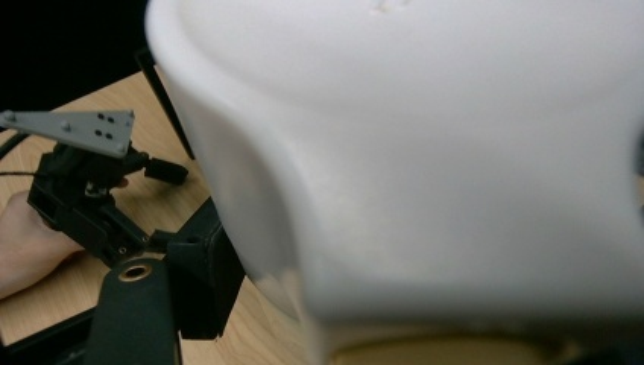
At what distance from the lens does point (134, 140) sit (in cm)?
38.1

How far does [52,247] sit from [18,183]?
0.467 ft

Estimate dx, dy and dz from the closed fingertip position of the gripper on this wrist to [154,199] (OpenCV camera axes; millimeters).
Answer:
(-171, 11, 207)

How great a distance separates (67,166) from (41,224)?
0.063 metres

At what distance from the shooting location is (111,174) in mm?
262

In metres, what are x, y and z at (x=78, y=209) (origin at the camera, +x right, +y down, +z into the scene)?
(-0.182, 0.020, 0.245)

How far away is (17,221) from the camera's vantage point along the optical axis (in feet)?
0.871

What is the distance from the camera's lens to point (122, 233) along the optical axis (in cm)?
24.6

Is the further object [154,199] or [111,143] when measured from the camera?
[154,199]

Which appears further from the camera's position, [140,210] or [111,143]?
[140,210]

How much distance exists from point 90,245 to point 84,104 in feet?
0.895

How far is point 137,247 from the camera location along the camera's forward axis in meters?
0.247

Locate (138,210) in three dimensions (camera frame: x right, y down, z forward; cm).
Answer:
(-17.3, 2.7, 31.2)

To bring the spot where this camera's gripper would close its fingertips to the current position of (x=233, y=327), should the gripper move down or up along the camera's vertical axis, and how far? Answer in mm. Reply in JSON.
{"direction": "down", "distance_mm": 97}

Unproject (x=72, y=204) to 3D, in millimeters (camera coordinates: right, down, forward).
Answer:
(-187, 17, 246)

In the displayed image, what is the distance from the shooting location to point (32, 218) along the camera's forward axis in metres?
0.267

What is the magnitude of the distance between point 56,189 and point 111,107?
0.712 feet

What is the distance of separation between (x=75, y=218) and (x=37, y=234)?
50 millimetres

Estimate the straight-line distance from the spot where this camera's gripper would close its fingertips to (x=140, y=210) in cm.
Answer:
26.9

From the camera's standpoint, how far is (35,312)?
0.822 ft

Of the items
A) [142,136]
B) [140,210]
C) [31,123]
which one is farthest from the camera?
[142,136]

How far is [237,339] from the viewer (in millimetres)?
230

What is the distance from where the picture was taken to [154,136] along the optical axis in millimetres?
386

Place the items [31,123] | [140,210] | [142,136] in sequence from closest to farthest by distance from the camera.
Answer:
[31,123], [140,210], [142,136]
